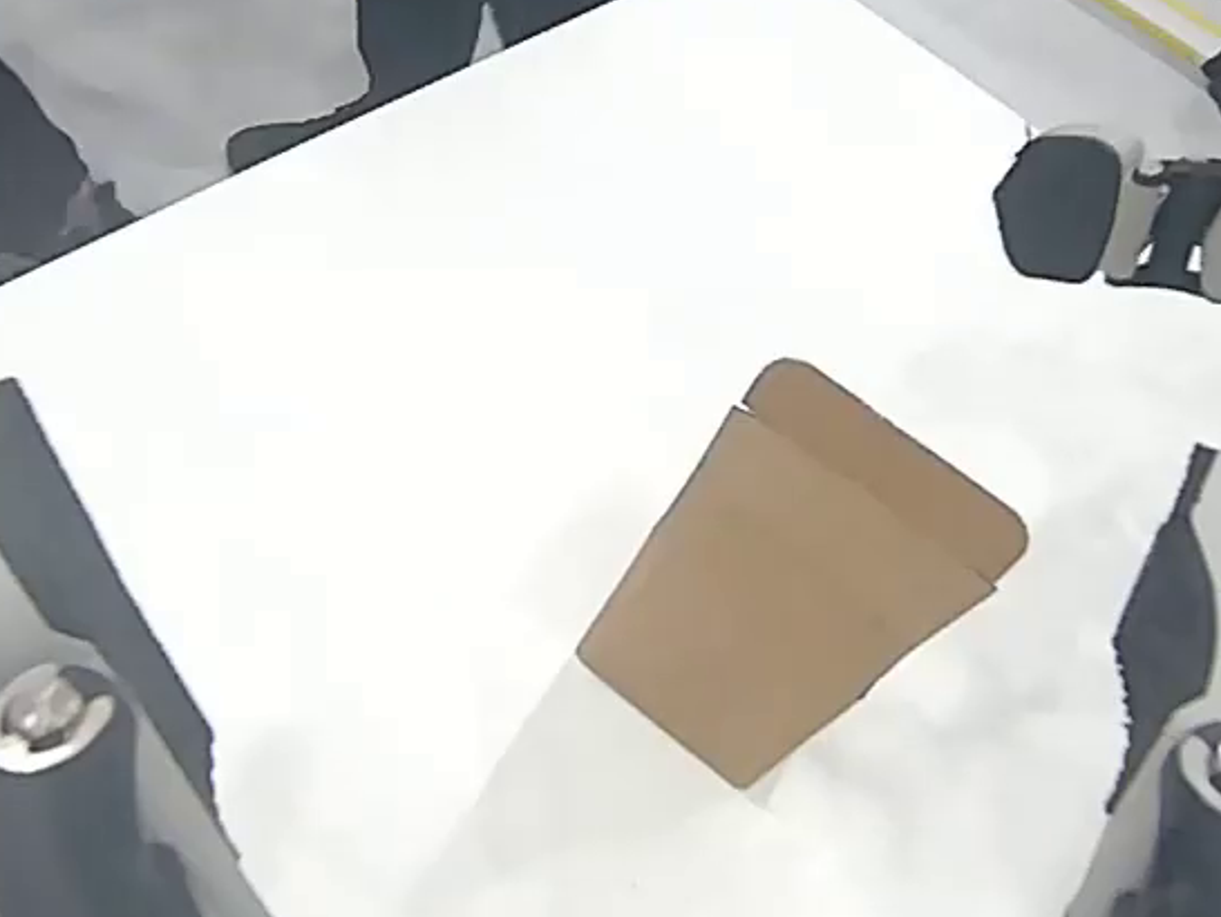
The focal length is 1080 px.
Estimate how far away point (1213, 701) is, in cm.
9.1
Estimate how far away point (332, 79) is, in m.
1.554
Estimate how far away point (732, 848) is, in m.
0.362
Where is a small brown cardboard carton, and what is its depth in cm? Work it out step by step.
Location: (815, 546)
Opposite edges: (679, 500), (896, 665)
Apparent size = √((896 - 679)² + (665 - 500)²) = 273 px
True size ≈ 7.8 cm
Distance from the camera = focal length × true size / apparent size = 1080 × 7.8 / 273 = 30.9 cm
